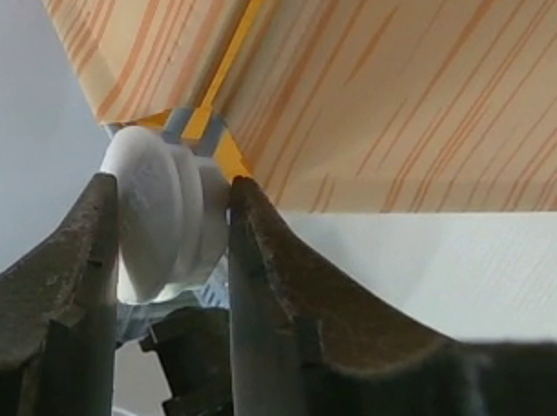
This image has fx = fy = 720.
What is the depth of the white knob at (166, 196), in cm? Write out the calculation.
Physical size: about 3.0 cm
Edges: (158, 134), (179, 293)
Size in the image = sqrt((179 - 158)^2 + (293 - 134)^2) = 160 px
Depth = focal length * physical size / size in the image = 720 * 3.0 / 160 = 13.5 cm
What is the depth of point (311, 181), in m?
0.16
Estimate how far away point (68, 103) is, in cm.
71.9
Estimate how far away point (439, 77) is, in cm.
15.5
